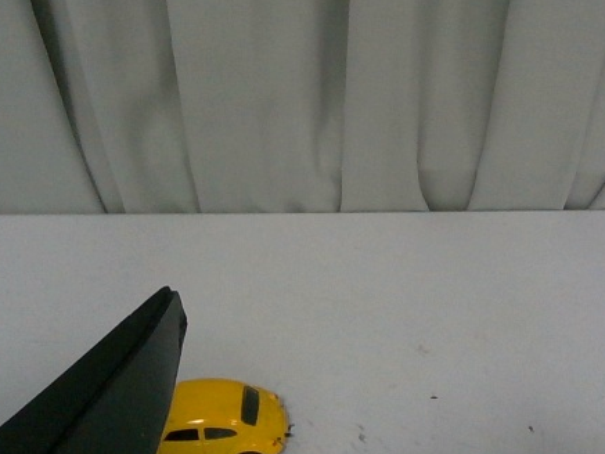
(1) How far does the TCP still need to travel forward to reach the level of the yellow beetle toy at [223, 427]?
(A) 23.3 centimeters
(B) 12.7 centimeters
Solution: B
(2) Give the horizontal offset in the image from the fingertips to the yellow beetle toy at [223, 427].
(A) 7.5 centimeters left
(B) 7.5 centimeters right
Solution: A
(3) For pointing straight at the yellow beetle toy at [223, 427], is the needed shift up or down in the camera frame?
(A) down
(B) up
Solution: A
